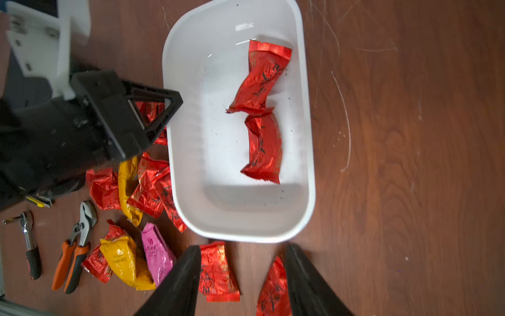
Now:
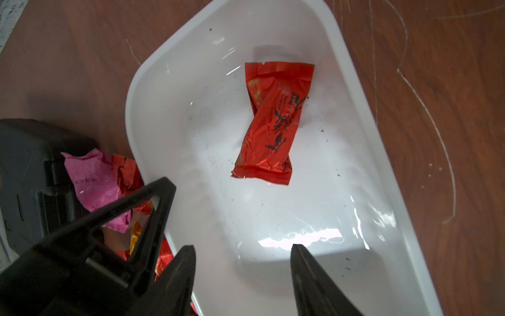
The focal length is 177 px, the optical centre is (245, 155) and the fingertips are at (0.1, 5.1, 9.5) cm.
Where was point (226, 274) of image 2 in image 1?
[196, 190]
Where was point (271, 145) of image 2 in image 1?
[255, 93]
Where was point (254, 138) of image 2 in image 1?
[246, 88]
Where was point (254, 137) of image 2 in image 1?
[246, 87]
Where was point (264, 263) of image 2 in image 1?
[226, 187]
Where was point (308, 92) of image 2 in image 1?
[286, 66]
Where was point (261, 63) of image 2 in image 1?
[260, 42]
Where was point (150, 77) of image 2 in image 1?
[189, 24]
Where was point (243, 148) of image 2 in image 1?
[237, 94]
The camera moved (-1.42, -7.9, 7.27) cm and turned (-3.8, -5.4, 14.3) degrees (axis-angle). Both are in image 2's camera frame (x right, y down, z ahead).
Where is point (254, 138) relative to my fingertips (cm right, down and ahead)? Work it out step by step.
In image 1: (246, 88)
Lens distortion: small, but non-square pixels can throw off triangulation
Depth ≈ 13.8 cm
Right of the camera = (x − centre x) × depth / focal length = (254 − 245) × 13.8 / 177 = 0.7 cm
Down from the camera = (y − centre y) × depth / focal length = (138 − 155) × 13.8 / 177 = -1.3 cm
From the fingertips = (right, down, depth) − fingertips = (0.7, -1.3, 13.8) − (0.1, 5.1, 9.5) = (0.6, -6.4, 4.3) cm
Would closing now pinch that exact spot? no
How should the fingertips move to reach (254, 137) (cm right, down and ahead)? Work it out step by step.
In image 1: (246, 87)
Lens distortion: small, but non-square pixels can throw off triangulation
Depth ≈ 13.9 cm
Right of the camera = (x − centre x) × depth / focal length = (254 − 245) × 13.9 / 177 = 0.7 cm
Down from the camera = (y − centre y) × depth / focal length = (137 − 155) × 13.9 / 177 = -1.4 cm
From the fingertips = (right, down, depth) − fingertips = (0.7, -1.4, 13.9) − (0.1, 5.1, 9.5) = (0.6, -6.5, 4.4) cm
Would closing now pinch that exact spot? no
